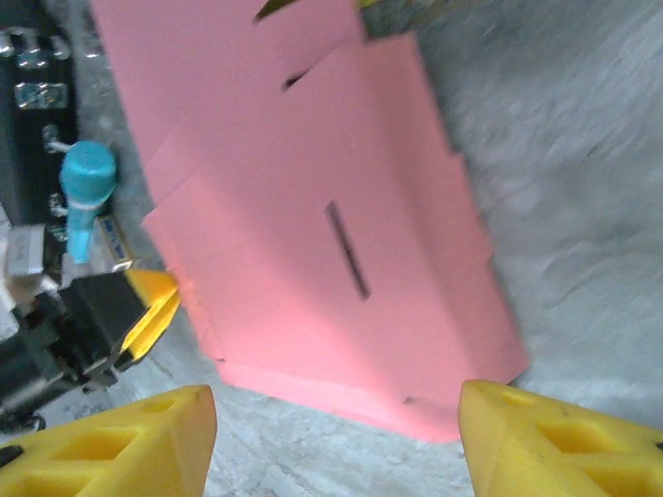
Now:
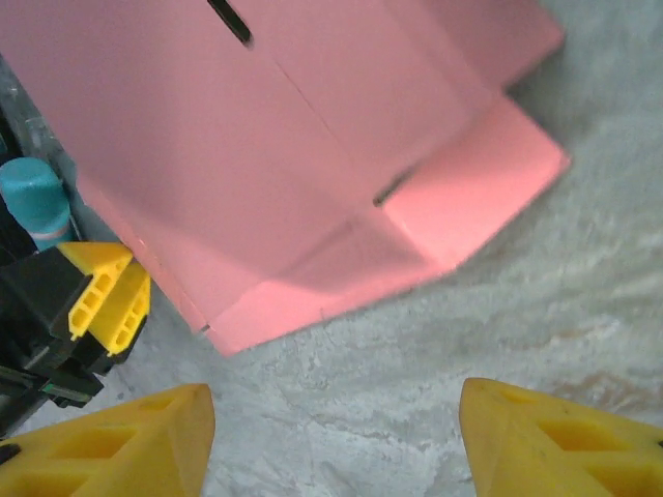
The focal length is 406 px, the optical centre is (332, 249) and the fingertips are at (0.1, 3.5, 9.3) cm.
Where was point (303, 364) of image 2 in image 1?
[291, 436]
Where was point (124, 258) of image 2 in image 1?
[173, 291]
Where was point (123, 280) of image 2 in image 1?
[165, 305]
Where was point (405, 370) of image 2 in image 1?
[369, 490]
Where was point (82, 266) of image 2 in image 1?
[144, 297]
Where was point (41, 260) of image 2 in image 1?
[110, 284]
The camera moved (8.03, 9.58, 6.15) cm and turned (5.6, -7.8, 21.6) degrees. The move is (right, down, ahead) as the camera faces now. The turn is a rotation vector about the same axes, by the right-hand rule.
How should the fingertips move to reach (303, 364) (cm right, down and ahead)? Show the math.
Same point in image 1: (291, 436)
Lens distortion: small
With the camera's turn undone = (291, 436) rotated by (-5.6, 7.8, -21.6) degrees = (428, 479)
Parallax in x = 428 - 303 = 125 px
Pixels from centre = 428 - 332 = 96 px
Depth = (focal length * move right - pixels from centre * move ahead) / parallax = (406 * 8.03 - 96 * 6.15) / 125 = (3260.18 - 590.4) / 125 = 2669.78 / 125 = 21.4 cm
Right of the camera = (x - centre x) * depth / focal length = (303 - 332) * 21.4 / 406 = -1.5 cm
Down from the camera = (y - centre y) * depth / focal length = (364 - 249) * 21.4 / 406 = 6.1 cm
Offset = (right, down, depth) - fingertips = (-1.5, 6.1, 21.4) - (0.1, 3.5, 9.3) = (-1.6, 2.6, 12.1) cm
Between the fingers? no
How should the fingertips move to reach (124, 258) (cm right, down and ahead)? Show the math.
Same point in image 1: (173, 291)
Lens distortion: small
With the camera's turn undone = (173, 291) rotated by (-5.6, 7.8, -21.6) degrees = (263, 373)
Parallax in x = 263 - 124 = 139 px
Pixels from centre = 263 - 332 = -69 px
Depth = (focal length * move right - pixels from centre * move ahead) / parallax = (406 * 8.03 - (-69) * 6.15) / 139 = (3260.18 - (-424.35)) / 139 = 3684.53 / 139 = 26.5 cm
Right of the camera = (x - centre x) * depth / focal length = (124 - 332) * 26.5 / 406 = -13.6 cm
Down from the camera = (y - centre y) * depth / focal length = (258 - 249) * 26.5 / 406 = 0.6 cm
Offset = (right, down, depth) - fingertips = (-13.6, 0.6, 26.5) - (0.1, 3.5, 9.3) = (-13.7, -2.9, 17.2) cm
Between the fingers? no
